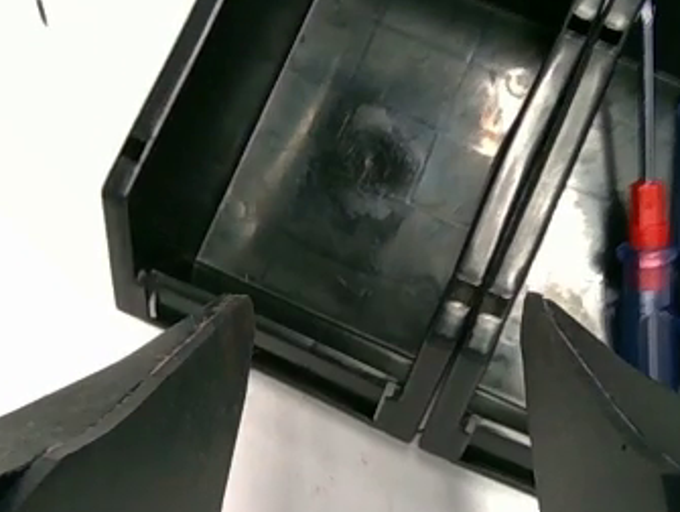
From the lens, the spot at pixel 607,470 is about 8.5 cm away.
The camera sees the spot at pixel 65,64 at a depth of 34.5 cm.
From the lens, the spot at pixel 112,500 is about 8.7 cm away.
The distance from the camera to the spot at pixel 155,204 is 27.2 cm.
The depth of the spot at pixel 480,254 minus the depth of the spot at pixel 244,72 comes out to -5.9 cm.
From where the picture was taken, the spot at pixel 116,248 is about 27.3 cm away.
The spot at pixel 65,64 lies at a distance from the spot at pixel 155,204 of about 11.1 cm.
